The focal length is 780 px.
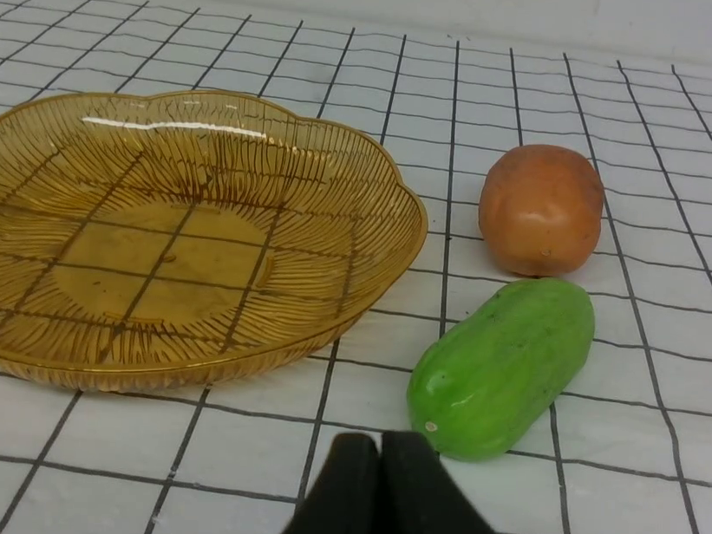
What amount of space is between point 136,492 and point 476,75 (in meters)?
0.47

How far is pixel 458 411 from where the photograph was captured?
282 mm

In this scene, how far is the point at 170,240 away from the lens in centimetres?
41.2

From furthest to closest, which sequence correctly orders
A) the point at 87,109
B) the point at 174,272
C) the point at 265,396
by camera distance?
the point at 87,109, the point at 174,272, the point at 265,396

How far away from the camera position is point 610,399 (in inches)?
13.51

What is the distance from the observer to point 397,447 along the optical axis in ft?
0.35

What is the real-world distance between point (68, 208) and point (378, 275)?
179 millimetres

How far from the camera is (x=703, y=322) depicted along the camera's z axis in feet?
1.30

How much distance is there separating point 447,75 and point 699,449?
403 millimetres

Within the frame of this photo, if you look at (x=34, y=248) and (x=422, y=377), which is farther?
(x=34, y=248)

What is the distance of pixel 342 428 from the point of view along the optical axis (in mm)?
314

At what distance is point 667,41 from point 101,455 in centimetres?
62.4

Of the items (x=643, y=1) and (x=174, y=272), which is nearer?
(x=174, y=272)

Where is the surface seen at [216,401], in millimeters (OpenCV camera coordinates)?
(-57, 55, 319)

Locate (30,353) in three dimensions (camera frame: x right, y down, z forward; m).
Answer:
(-0.137, 0.036, 0.330)

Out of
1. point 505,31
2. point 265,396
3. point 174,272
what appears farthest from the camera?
point 505,31

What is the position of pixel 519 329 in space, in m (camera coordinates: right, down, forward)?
(0.064, 0.025, 0.307)

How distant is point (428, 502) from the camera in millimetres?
91

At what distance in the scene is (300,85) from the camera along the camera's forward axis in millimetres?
600

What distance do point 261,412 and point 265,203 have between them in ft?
0.53

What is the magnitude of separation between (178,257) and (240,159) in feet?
0.27

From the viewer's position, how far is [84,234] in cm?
40.9

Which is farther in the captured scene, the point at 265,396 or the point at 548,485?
the point at 265,396
